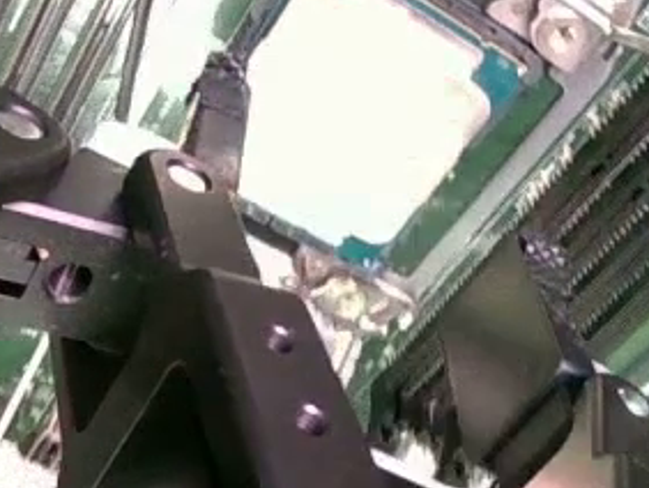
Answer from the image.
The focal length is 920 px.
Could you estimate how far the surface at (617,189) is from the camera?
Around 18.5 cm.

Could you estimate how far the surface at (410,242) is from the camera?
Around 19.2 cm.

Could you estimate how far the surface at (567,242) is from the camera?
Around 19.2 cm.

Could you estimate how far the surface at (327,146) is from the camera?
Around 17.4 cm.

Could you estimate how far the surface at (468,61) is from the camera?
Around 16.6 cm.

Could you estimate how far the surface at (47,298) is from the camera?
Around 10.1 cm.

